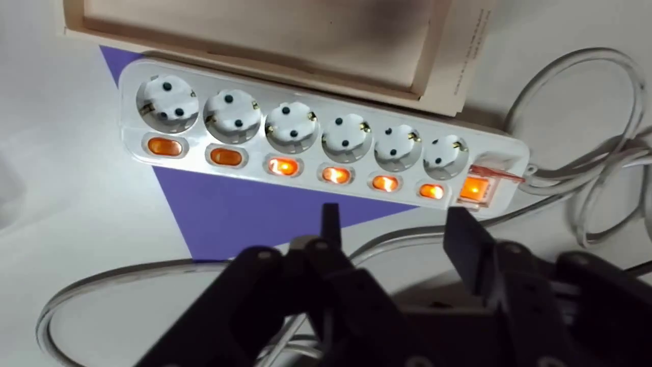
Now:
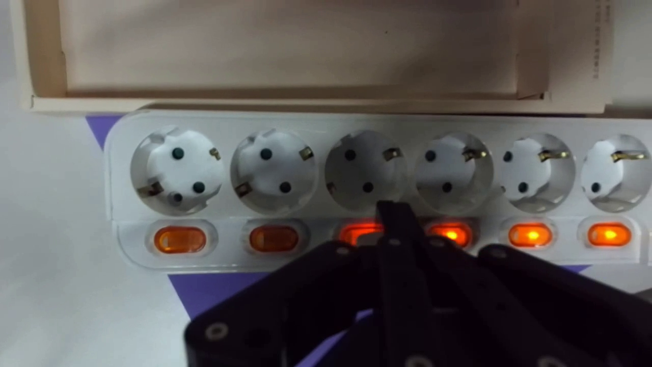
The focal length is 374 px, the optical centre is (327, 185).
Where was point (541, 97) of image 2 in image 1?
[418, 99]
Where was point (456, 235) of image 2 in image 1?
[341, 175]
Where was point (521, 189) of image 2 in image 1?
[392, 153]
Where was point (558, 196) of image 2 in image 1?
[408, 164]
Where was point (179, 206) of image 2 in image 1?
[164, 121]
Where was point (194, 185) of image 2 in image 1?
[176, 110]
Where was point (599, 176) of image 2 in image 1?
[443, 154]
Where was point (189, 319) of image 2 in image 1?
[161, 191]
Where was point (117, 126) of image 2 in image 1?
[129, 66]
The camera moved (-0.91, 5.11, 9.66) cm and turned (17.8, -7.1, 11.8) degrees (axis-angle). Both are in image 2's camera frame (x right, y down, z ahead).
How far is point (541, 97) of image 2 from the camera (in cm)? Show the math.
In image 1: (418, 99)
Lens distortion: small
With the camera's turn undone = (418, 99) rotated by (-17.8, 7.1, -11.8) degrees = (457, 193)
Disparity in y = 193 - 97 = 96 px
Pixels from centre = 193 - 185 = 8 px
Depth = (focal length * move down - pixels from centre * move ahead) / disparity = (374 * 5.11 - 8 * 9.66) / 96 = (1911.14 - 77.28) / 96 = 1833.86 / 96 = 19.1 cm
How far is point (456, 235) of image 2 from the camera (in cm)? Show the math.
In image 1: (341, 175)
Lens distortion: small
With the camera's turn undone = (341, 175) rotated by (-17.8, 7.1, -11.8) degrees = (399, 286)
Disparity in x = 399 - 456 = -57 px
Pixels from centre = 399 - 327 = 72 px
Depth = (focal length * move right - pixels from centre * move ahead) / disparity = (374 * (-0.91) - 72 * 9.66) / (-57) = (-340.34 - 695.52) / (-57) = -1035.86 / (-57) = 18.2 cm
